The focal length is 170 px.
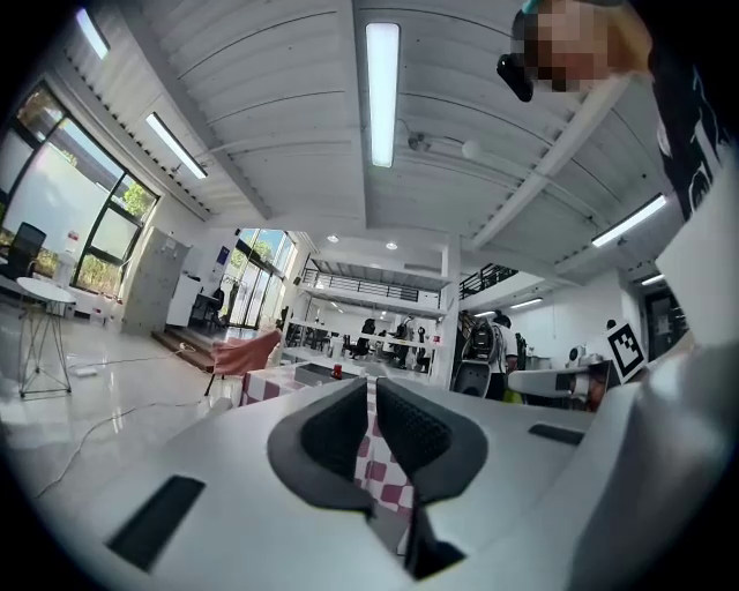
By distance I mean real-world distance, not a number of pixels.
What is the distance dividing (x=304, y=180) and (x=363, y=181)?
3.110 feet

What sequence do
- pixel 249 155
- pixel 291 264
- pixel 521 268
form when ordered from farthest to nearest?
1. pixel 291 264
2. pixel 521 268
3. pixel 249 155

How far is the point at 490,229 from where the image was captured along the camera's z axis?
2172 mm

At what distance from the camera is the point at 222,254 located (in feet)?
12.451

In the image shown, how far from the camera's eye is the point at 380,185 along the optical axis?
2.071 metres

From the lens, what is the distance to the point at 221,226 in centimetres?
309.9

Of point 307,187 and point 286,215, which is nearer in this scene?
point 307,187

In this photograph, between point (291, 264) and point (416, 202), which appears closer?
point (416, 202)

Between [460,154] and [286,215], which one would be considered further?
[286,215]

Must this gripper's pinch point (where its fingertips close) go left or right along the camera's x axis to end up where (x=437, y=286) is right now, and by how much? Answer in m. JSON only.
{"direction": "right", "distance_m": 0.954}

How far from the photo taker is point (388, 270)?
216.1 centimetres

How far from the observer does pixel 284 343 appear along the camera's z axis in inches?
75.25

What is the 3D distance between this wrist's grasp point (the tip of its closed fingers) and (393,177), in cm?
236.5

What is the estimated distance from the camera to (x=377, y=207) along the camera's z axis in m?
2.507

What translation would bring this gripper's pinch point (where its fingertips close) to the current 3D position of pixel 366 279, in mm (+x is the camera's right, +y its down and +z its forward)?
(-63, -283, 2590)

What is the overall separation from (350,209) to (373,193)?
546mm

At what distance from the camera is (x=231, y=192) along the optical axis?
2401 millimetres

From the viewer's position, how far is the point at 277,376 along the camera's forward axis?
0.619 metres

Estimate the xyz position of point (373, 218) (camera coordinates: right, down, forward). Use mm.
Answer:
(56, -1274, 2787)

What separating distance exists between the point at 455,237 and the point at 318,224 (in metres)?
2.377

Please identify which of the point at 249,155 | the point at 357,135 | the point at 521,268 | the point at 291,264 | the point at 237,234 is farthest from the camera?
the point at 291,264

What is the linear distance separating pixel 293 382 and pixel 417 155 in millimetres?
2215

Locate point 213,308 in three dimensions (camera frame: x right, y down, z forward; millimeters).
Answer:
(-4056, 367, 3612)

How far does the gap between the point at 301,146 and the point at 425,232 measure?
2196mm

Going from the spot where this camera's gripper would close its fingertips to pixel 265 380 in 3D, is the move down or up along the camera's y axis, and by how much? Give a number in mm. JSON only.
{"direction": "down", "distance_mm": 260}

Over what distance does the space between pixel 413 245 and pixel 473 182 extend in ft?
4.417

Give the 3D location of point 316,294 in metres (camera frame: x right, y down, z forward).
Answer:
(-0.728, 0.004, 2.332)
